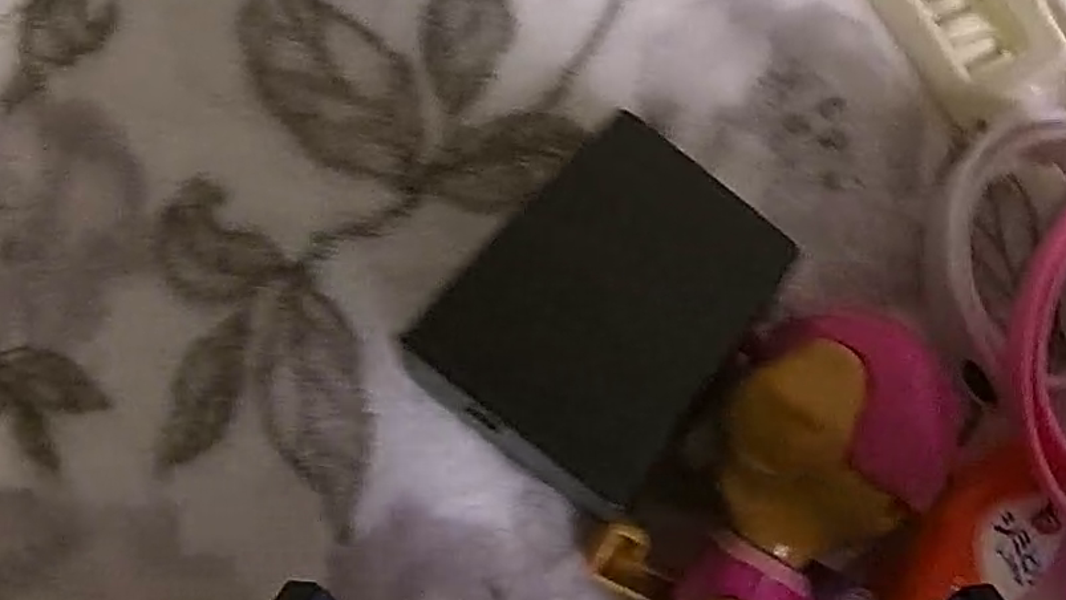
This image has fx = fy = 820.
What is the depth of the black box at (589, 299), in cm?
11.8
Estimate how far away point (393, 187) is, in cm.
13.8
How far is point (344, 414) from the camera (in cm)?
13.1
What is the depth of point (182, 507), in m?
0.123
